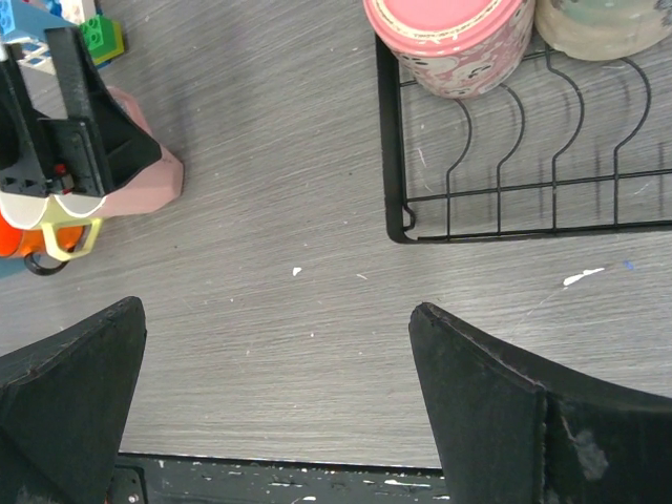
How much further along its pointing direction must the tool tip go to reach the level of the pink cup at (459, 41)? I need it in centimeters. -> 15
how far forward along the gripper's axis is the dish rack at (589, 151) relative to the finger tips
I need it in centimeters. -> 18
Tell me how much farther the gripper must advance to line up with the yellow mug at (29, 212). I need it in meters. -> 0.24
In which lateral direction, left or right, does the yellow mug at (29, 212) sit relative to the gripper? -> left
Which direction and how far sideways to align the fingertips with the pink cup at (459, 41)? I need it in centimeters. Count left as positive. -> -9
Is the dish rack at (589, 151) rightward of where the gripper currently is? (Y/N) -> Y
